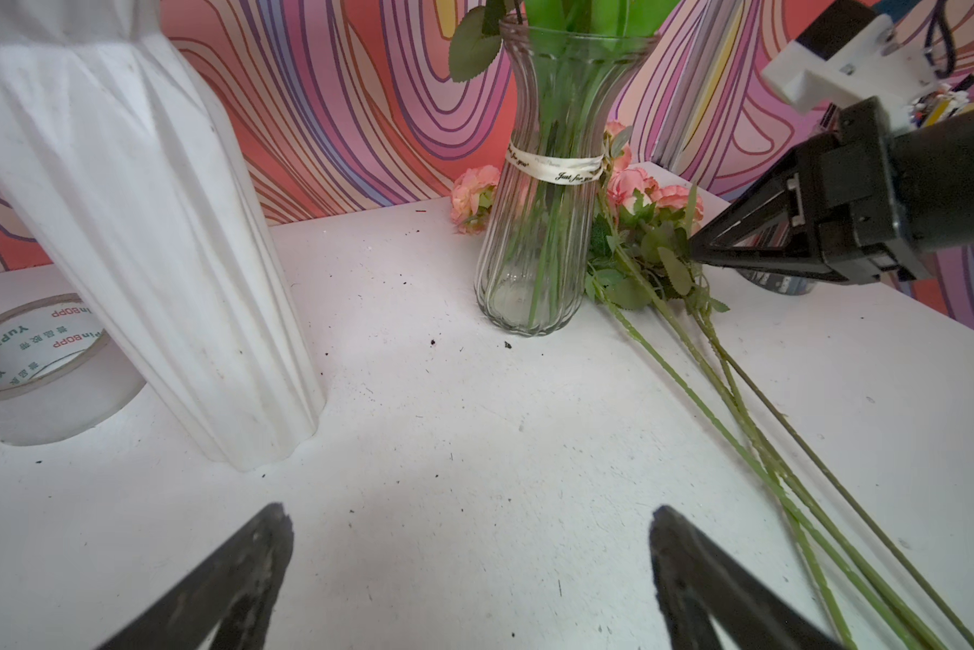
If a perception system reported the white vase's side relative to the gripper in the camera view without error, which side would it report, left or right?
left
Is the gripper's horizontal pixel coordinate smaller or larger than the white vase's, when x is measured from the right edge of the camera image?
smaller
